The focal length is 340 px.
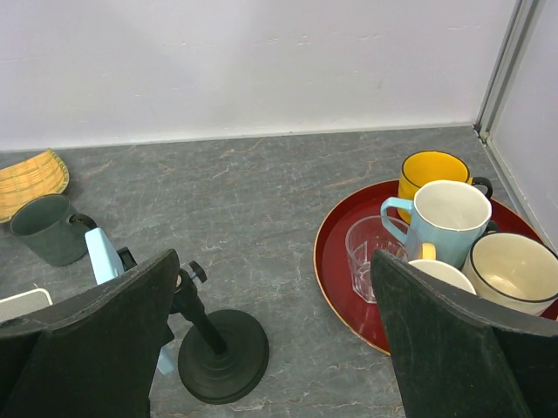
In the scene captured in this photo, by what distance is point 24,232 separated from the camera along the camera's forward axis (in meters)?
0.527

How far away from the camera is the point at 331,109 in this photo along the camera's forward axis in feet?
2.350

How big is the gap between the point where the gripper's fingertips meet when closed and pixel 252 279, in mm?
353

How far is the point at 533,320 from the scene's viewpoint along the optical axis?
72mm

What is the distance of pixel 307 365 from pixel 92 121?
72.0cm

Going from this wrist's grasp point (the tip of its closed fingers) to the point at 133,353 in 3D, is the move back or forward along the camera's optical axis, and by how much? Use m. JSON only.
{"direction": "back", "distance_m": 0.046}

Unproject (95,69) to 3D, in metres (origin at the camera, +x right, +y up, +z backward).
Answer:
(-0.375, 0.290, -0.696)

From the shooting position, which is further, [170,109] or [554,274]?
[170,109]

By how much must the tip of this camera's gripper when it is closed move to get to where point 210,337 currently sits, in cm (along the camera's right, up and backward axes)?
(-7.3, -12.2, -22.9)

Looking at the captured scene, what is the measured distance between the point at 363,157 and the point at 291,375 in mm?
415

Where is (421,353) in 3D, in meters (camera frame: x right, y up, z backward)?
(0.042, -0.042, -0.098)

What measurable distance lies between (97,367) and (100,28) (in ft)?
2.405

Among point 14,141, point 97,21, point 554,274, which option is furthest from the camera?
point 14,141

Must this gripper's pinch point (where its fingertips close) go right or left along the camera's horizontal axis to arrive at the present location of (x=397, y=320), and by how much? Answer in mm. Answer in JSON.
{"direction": "right", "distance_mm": 43}

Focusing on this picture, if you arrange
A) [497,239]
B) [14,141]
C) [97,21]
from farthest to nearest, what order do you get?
[14,141]
[97,21]
[497,239]

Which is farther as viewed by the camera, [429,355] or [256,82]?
[256,82]

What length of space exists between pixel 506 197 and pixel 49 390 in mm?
626

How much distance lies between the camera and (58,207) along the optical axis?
1.820 ft

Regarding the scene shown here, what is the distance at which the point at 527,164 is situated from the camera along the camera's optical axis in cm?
56.3

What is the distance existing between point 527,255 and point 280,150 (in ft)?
1.490

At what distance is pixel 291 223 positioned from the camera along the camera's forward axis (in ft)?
1.822

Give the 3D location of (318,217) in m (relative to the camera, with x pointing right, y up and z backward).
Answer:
(0.067, -0.012, -0.557)

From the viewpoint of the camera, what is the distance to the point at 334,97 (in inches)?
27.49

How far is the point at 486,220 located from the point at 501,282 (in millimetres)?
95

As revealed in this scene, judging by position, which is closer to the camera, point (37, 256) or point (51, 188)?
point (37, 256)

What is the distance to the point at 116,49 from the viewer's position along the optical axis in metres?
0.663

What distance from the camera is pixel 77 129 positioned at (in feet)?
2.646
